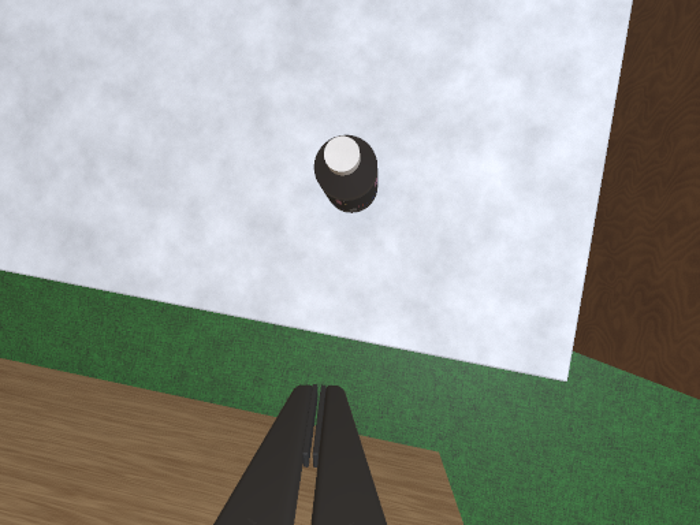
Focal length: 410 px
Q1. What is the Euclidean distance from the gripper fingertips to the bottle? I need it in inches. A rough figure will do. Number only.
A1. 10

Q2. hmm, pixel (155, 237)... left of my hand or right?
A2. left

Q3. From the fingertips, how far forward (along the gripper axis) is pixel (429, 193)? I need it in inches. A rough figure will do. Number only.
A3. 15

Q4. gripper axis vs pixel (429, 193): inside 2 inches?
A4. Nope

